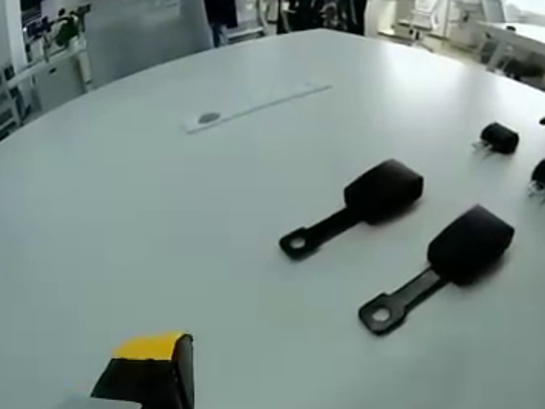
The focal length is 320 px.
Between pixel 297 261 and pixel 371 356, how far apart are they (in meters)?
0.105

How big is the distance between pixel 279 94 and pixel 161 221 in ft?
1.137

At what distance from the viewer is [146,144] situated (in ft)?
1.589

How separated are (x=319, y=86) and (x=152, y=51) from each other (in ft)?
2.182

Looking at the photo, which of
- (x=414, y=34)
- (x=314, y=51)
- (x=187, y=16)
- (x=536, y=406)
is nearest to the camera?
(x=536, y=406)

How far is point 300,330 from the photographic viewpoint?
229 millimetres

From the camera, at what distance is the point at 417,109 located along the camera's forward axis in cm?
47.8

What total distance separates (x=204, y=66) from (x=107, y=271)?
66.2 centimetres

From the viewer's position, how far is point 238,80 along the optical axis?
2.198ft

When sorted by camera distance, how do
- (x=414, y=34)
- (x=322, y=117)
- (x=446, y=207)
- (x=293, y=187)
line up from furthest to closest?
(x=414, y=34), (x=322, y=117), (x=293, y=187), (x=446, y=207)

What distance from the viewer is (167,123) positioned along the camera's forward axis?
1.762 feet

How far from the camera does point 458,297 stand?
219 millimetres

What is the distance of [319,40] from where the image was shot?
0.919 meters

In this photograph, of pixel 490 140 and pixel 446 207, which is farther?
pixel 490 140

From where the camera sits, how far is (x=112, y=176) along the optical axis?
428mm

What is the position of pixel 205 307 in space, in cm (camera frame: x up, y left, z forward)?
(-8.3, 5.8, 25.6)

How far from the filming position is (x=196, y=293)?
10.54 inches

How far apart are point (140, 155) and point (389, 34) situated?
3.864 metres

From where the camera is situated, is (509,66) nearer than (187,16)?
No

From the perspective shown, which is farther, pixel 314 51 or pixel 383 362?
pixel 314 51

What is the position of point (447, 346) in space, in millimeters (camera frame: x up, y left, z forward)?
(-106, -117, 192)

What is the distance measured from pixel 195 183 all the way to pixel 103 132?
0.301 meters

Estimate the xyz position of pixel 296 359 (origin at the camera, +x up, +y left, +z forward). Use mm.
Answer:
(-109, -11, 211)
